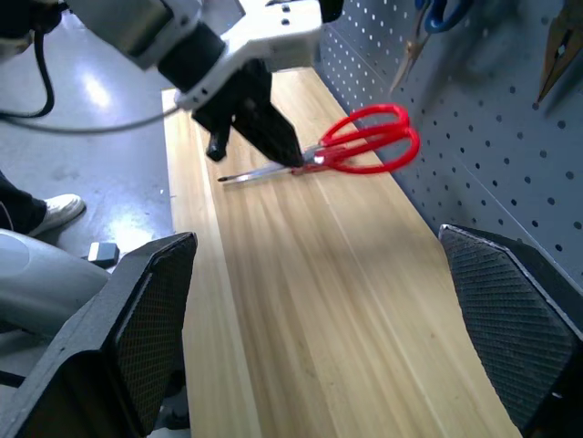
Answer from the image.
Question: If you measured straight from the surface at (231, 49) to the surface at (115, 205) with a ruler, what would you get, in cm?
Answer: Straight line: 130.8 centimetres.

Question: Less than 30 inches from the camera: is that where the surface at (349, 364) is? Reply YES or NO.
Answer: YES

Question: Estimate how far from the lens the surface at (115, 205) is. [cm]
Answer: The depth is 139.7 centimetres.

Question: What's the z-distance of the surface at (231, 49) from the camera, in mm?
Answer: 255 millimetres from the camera.

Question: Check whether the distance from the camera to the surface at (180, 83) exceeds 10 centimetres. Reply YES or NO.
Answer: YES

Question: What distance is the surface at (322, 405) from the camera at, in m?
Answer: Estimated at 0.292 metres.

